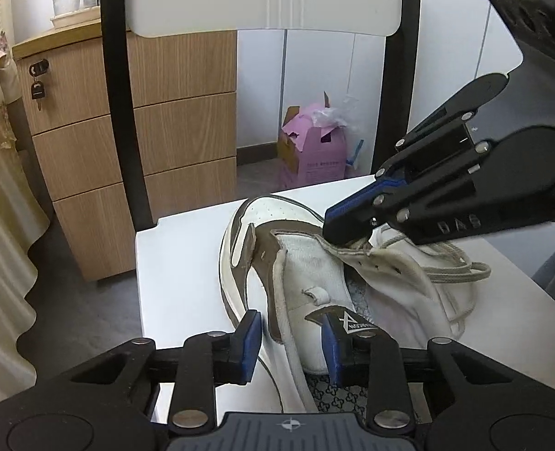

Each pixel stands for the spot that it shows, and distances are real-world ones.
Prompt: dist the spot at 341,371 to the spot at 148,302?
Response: Roughly 214 millimetres

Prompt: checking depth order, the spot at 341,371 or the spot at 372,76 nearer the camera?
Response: The spot at 341,371

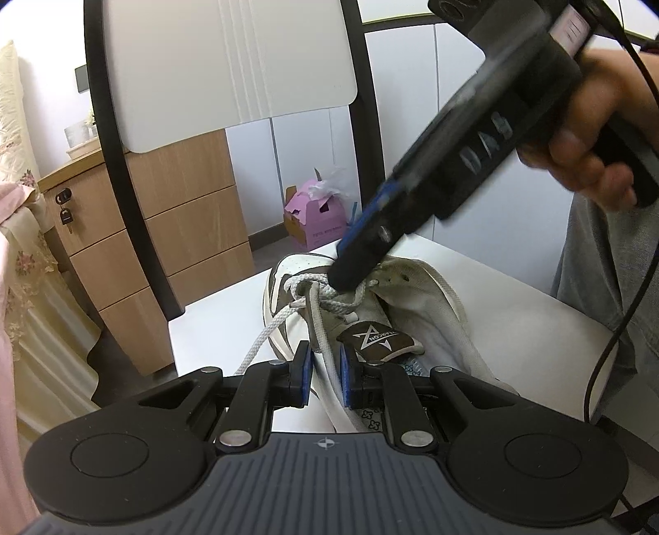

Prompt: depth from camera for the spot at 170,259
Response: Roughly 617 millimetres

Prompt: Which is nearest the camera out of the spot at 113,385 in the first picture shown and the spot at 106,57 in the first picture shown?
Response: The spot at 113,385 in the first picture shown

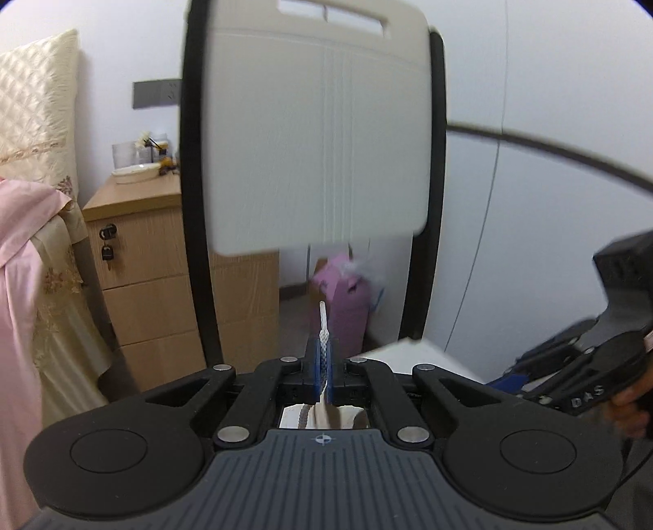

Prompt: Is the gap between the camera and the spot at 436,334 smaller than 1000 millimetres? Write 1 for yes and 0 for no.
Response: 1

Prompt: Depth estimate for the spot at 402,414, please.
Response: Roughly 66 millimetres

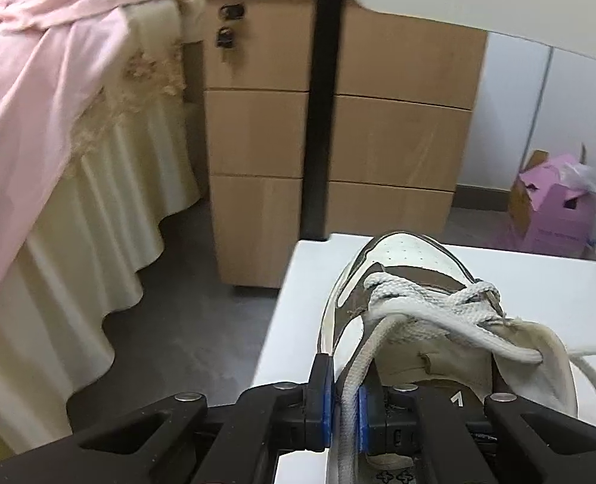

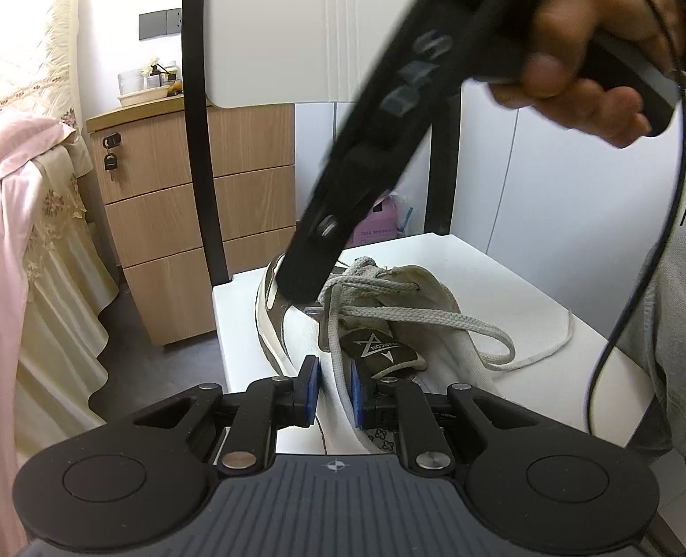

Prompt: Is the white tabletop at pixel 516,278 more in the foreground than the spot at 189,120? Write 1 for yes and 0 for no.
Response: 0

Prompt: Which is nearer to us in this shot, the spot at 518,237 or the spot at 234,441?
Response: The spot at 234,441

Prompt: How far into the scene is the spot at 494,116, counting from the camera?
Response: Roughly 551 millimetres

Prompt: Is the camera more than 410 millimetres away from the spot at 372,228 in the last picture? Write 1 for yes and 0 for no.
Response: 1

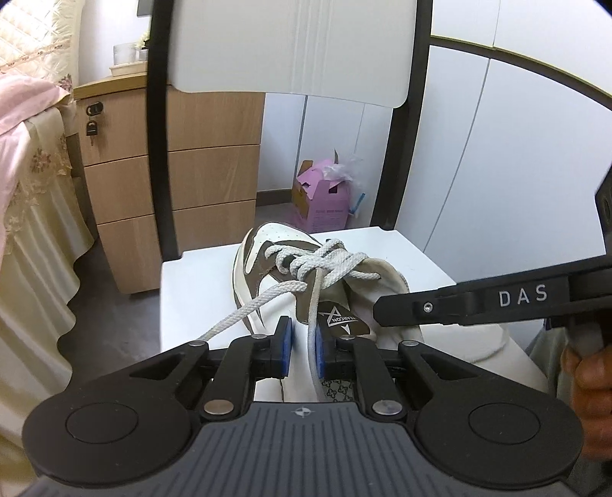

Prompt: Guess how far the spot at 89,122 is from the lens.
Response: Roughly 390 millimetres

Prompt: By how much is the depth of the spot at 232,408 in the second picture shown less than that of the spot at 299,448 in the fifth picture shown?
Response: 122 millimetres

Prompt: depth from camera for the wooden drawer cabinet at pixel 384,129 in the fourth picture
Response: Roughly 649 millimetres

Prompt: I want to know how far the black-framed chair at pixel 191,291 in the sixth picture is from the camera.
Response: Roughly 280 millimetres

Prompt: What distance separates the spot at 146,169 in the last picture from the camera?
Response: Roughly 523 millimetres

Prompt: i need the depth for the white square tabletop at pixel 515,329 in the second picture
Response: Roughly 254 millimetres

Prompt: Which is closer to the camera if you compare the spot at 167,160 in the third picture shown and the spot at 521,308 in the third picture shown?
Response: The spot at 521,308 in the third picture shown

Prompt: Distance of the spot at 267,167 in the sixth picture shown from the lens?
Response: Roughly 1163 millimetres

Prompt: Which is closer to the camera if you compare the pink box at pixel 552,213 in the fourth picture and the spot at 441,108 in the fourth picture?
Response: The spot at 441,108 in the fourth picture

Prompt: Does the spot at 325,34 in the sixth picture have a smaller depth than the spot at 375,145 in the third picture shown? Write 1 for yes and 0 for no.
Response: 1

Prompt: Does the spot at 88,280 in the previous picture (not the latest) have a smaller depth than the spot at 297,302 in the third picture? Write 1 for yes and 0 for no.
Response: 1

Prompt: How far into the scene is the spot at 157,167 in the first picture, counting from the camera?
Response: Roughly 656 millimetres

